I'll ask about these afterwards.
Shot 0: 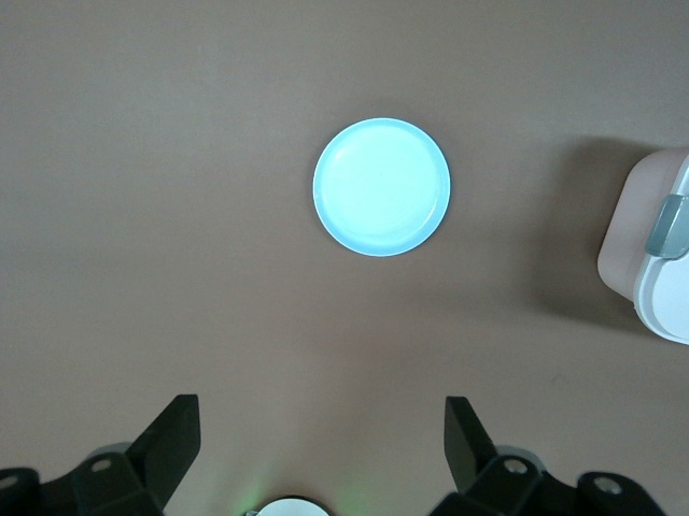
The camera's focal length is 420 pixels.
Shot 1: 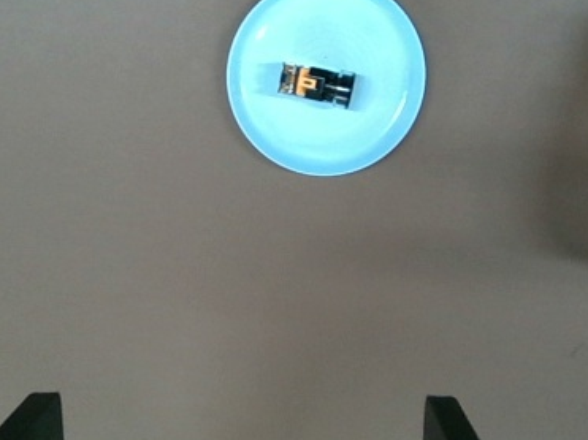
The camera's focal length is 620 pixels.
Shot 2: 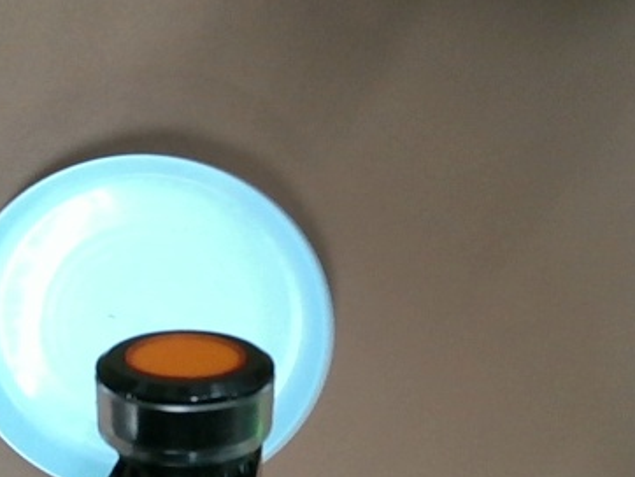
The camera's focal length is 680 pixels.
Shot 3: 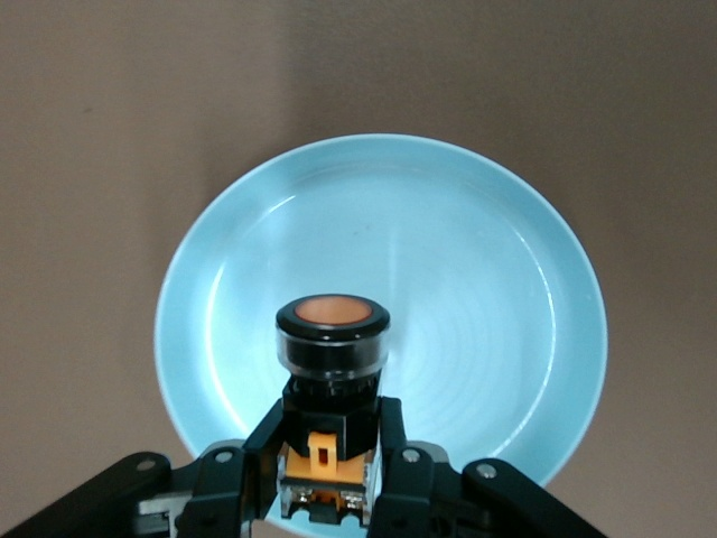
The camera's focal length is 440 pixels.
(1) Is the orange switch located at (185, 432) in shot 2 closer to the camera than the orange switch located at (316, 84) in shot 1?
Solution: Yep.
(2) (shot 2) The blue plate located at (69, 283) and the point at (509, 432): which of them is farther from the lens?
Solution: The point at (509, 432).
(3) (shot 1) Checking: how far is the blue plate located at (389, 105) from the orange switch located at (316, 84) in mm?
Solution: 80 mm.
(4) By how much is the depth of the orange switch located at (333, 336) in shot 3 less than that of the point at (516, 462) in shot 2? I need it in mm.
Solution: 288 mm.
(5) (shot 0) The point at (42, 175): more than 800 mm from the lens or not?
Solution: Nope.
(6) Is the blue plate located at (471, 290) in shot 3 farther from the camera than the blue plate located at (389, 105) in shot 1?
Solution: Nope.
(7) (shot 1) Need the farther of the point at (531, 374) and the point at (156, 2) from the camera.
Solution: The point at (531, 374).
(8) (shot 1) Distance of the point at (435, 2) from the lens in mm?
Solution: 572 mm.
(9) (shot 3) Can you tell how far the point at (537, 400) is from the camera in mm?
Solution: 193 mm.
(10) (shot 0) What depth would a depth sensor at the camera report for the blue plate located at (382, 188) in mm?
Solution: 576 mm.
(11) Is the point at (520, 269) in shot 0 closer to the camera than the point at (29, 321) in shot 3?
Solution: Nope.
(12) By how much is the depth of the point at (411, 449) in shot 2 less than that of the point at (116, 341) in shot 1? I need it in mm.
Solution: 270 mm.
